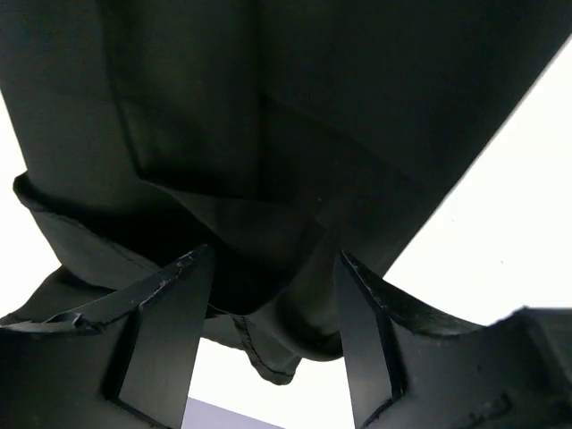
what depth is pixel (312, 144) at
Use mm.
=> 151 mm
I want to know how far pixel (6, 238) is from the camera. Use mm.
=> 239 mm
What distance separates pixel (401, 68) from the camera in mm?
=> 126 mm
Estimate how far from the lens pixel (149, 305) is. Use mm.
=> 85 mm
